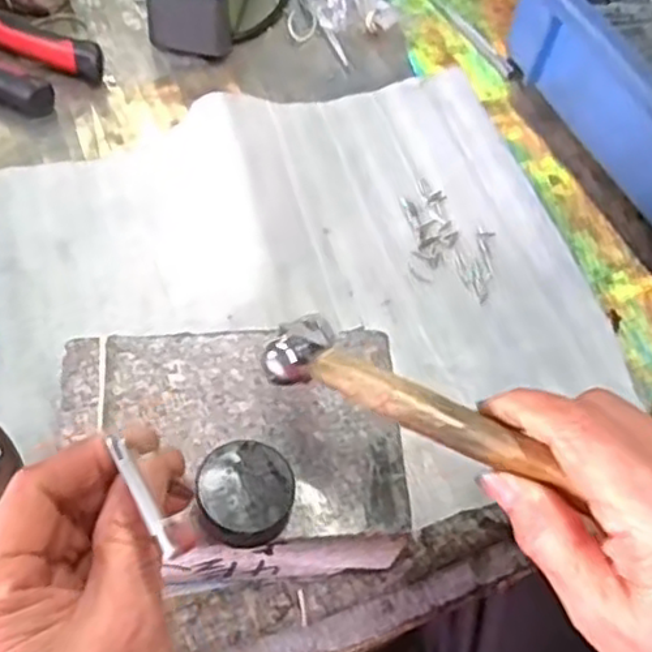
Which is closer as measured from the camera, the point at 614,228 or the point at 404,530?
the point at 404,530

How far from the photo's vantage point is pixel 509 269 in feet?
1.56

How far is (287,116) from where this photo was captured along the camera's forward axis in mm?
495

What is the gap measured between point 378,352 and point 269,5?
0.32 meters

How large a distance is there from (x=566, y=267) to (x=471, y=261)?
5.4cm

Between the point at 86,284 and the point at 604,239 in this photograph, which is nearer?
the point at 86,284

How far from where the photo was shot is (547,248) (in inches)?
19.17

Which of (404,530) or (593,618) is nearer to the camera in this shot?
(593,618)

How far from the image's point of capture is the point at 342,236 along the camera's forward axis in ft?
1.55

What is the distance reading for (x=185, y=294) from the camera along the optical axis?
44.0 cm

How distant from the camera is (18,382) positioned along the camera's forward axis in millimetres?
394

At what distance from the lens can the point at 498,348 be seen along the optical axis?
0.45m

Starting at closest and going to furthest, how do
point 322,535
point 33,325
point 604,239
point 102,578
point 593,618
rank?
1. point 102,578
2. point 593,618
3. point 322,535
4. point 33,325
5. point 604,239

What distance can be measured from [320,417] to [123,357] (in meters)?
0.09

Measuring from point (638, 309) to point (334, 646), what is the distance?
25.5 cm

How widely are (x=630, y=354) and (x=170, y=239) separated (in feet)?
0.86

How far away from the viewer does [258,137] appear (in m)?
0.47

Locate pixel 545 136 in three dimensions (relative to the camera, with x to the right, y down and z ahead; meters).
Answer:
(0.140, -0.122, 0.543)

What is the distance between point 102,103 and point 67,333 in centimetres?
17.1

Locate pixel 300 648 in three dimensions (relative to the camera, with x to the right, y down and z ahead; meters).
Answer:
(-0.012, 0.146, 0.360)

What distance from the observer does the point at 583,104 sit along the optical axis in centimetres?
51.0

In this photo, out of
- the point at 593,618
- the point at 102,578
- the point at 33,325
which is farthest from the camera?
the point at 33,325

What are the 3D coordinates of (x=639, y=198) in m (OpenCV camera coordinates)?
(0.183, -0.075, 0.502)
